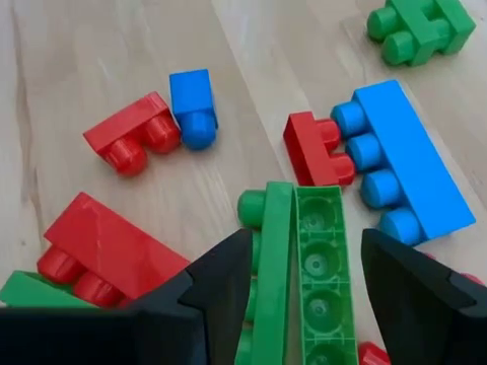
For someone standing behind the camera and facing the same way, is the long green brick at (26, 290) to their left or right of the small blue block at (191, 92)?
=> left
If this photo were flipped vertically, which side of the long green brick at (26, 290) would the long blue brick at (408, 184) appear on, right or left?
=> right
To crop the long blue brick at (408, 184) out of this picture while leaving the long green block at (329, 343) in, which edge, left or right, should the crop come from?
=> right
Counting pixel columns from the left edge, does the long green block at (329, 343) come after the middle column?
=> yes
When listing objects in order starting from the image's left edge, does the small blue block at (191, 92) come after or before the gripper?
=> before
